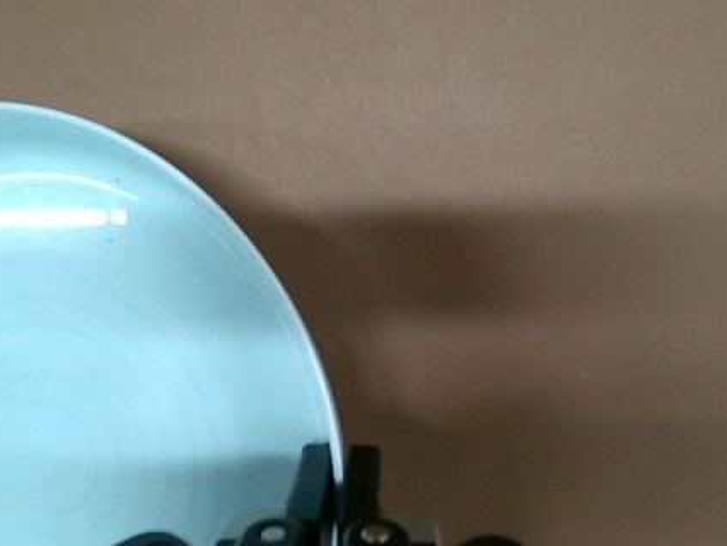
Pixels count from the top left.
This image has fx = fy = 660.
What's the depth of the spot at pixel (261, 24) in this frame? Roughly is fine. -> Its depth is about 17 cm.
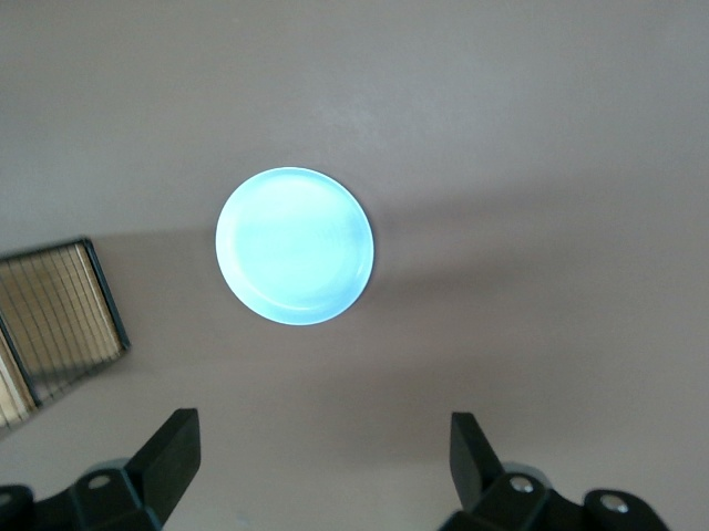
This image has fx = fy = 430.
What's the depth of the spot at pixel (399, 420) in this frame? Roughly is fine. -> Its depth is about 55 cm.
